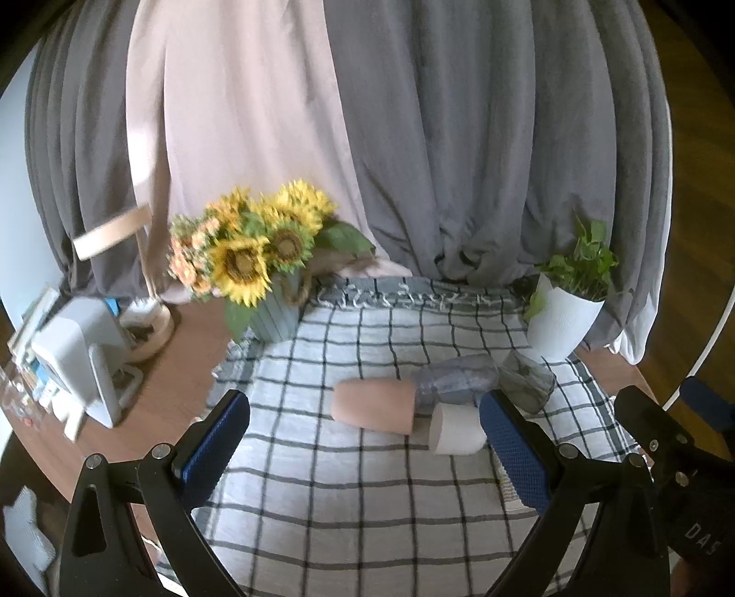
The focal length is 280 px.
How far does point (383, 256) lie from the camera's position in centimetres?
64.4

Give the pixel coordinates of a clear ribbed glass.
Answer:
(453, 381)

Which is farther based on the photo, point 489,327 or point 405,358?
point 489,327

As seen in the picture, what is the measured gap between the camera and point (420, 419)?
0.38 m

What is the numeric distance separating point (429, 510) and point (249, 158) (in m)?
0.63

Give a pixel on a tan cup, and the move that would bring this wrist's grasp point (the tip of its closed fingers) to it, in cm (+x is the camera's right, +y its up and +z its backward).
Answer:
[375, 407], offset (1.4, -8.4, -20.5)

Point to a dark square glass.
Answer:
(528, 381)

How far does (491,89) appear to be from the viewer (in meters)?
0.35

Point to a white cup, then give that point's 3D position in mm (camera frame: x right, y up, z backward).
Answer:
(457, 435), at (111, -147, -299)

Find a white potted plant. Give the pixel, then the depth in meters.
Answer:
[568, 317], 0.395 meters

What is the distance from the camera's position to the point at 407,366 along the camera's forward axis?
1.530 feet

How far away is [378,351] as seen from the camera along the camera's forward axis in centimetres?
49.6

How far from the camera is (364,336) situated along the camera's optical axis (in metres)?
0.53

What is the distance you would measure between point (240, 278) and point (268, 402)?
190 millimetres

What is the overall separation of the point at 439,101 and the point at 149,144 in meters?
0.59

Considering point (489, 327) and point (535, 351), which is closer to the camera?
point (535, 351)

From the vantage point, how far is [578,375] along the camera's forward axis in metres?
0.42

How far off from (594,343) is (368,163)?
0.62 metres

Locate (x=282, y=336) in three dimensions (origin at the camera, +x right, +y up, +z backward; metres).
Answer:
(-0.152, -0.047, -0.509)

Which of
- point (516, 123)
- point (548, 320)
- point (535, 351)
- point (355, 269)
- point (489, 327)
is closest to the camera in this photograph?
point (516, 123)

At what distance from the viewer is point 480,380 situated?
0.37 meters

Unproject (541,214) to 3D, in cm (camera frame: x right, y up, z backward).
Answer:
(37.7, 20.6, -48.9)
